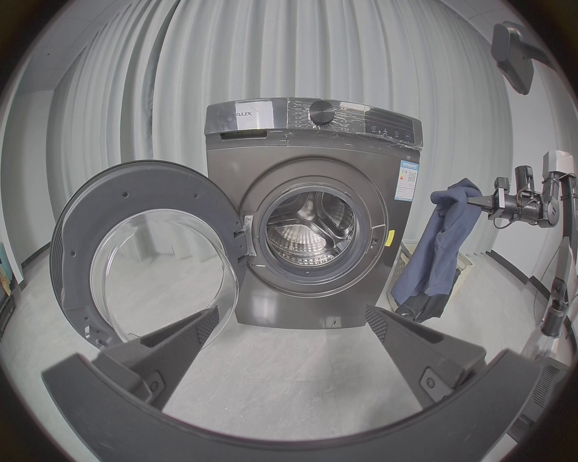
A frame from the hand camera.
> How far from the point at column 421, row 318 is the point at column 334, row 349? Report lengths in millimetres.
438
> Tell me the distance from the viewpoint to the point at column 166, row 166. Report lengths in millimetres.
216
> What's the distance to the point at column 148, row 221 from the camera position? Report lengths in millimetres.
206
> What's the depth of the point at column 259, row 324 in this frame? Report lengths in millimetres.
620
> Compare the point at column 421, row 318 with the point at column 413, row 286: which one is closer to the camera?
point at column 413, row 286
